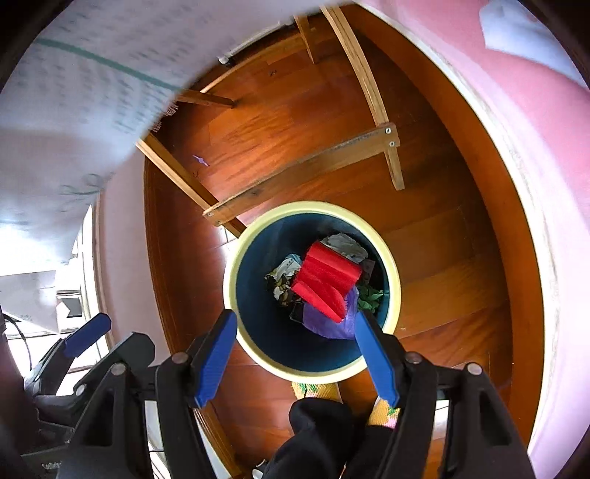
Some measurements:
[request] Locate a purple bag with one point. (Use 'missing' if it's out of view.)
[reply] (x=332, y=324)
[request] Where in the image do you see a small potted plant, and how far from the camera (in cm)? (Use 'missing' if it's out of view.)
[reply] missing
